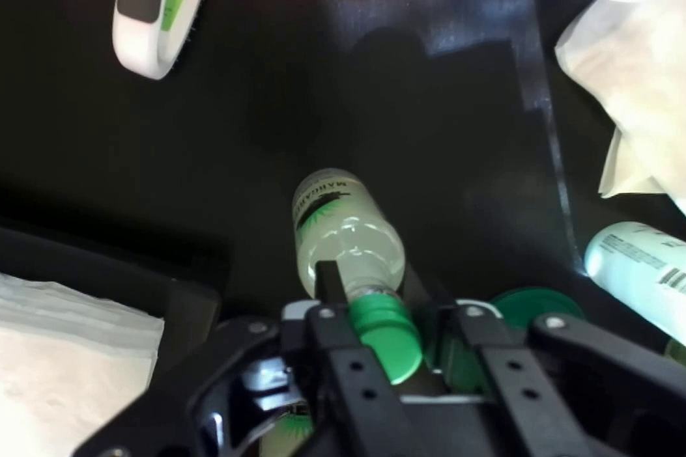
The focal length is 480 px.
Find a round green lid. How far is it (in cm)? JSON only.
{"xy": [380, 318], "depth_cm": 14.6}
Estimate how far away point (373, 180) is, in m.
0.30
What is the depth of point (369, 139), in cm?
29.0
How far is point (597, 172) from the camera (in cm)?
30.2
